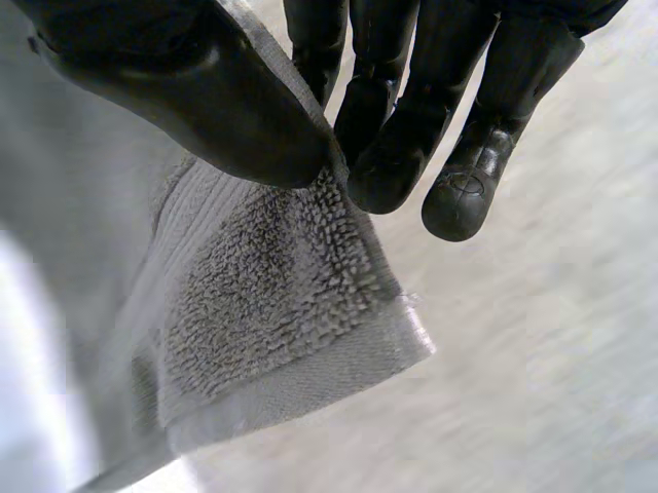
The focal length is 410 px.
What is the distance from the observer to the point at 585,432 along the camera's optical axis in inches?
20.32

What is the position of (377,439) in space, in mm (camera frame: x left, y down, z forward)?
(-71, 266, 546)

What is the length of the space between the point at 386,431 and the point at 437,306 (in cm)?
18.4

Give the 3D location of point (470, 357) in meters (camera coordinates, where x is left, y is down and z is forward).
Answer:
(-0.194, 0.154, 0.541)

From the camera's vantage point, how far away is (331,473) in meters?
0.546

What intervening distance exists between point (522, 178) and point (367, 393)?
0.361m

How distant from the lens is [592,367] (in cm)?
51.9

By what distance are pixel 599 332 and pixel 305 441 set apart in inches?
16.33

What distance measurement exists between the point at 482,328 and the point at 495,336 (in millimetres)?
19

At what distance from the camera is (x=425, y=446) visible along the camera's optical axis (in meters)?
0.539

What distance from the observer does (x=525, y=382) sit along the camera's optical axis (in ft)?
1.738

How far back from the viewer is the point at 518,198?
54.4 cm

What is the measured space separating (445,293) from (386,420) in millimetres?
191

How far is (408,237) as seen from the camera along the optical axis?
56.7cm

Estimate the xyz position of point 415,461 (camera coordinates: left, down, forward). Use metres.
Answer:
(-0.121, 0.293, 0.538)

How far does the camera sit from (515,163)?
0.543 meters

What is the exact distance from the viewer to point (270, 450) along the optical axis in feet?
1.824
